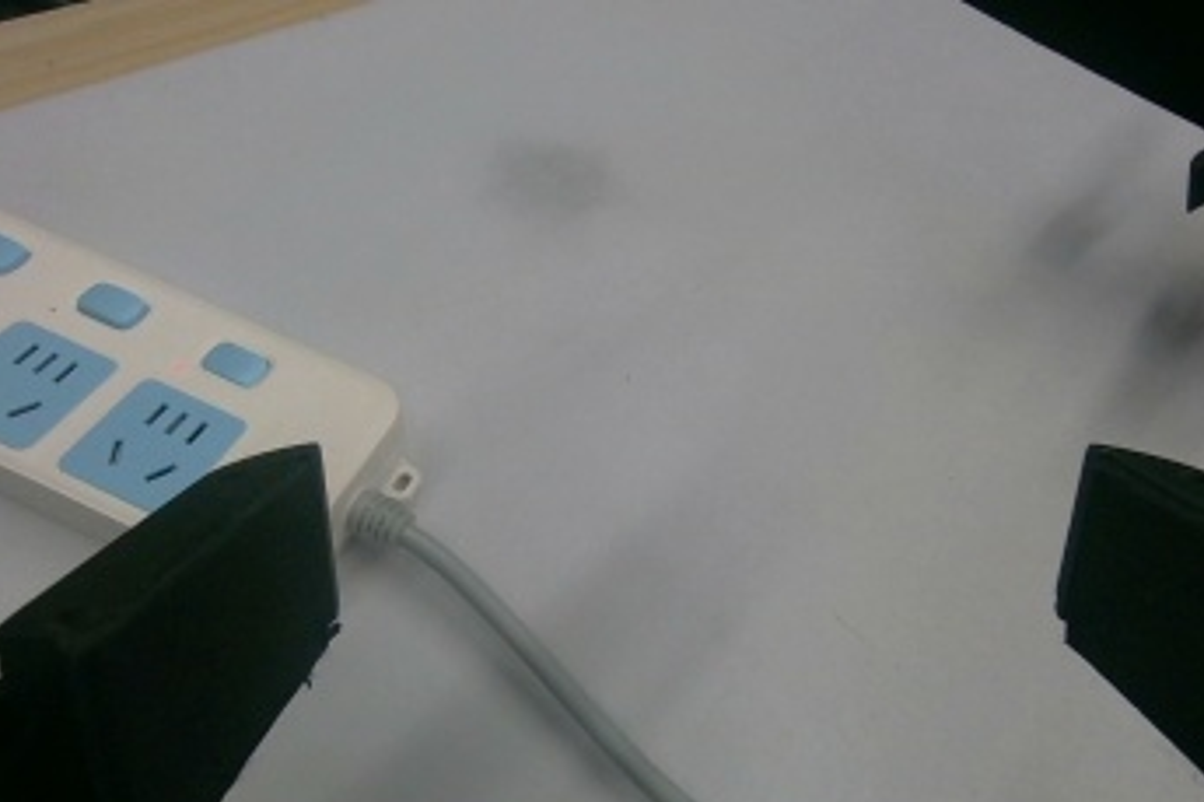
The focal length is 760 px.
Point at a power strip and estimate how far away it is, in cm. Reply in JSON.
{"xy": [82, 386], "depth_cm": 20.9}
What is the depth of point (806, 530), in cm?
26.3
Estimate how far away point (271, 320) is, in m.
0.270
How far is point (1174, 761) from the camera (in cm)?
24.0
